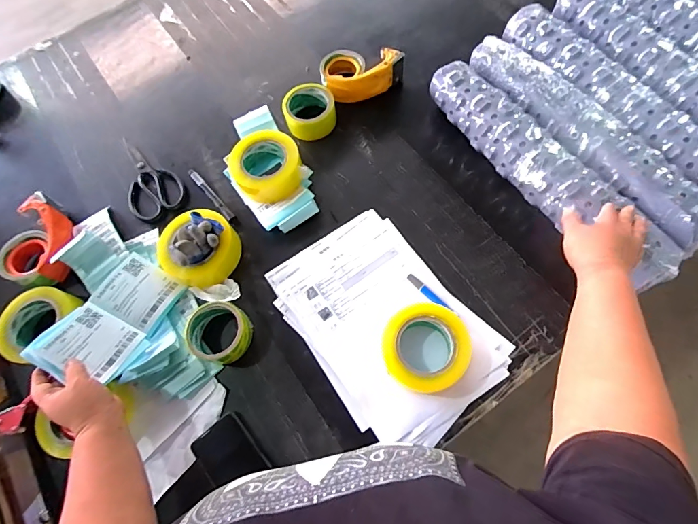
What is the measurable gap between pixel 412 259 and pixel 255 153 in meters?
0.347

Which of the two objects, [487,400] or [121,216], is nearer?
[487,400]

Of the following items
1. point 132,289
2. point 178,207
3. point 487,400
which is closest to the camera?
point 487,400

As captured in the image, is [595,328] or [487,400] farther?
[487,400]

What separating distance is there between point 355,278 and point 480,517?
0.428 m

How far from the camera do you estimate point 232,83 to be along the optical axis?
83.1cm

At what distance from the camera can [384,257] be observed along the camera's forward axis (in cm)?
64.1

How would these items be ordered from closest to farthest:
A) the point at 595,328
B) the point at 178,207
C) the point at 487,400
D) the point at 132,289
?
the point at 595,328 < the point at 487,400 < the point at 132,289 < the point at 178,207

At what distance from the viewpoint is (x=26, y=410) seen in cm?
54.7

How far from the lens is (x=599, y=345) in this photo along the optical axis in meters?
0.395

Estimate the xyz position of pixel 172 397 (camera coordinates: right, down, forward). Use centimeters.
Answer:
(-26.2, 20.3, 58.2)

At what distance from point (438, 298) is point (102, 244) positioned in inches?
22.40

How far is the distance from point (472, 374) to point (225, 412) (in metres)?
0.365

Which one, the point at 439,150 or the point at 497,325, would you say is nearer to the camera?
the point at 497,325

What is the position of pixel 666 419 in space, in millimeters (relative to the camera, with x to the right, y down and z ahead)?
(279, 139, 339)

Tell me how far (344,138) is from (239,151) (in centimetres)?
19.8

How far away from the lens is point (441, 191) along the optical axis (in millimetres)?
695

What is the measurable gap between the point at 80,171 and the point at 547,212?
2.886ft

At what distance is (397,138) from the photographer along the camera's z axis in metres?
0.756

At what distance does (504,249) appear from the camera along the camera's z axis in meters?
0.637

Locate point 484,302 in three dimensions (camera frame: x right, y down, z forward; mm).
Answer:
(212, 64, 609)

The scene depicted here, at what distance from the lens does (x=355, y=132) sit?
2.476 ft

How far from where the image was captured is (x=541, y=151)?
0.604m
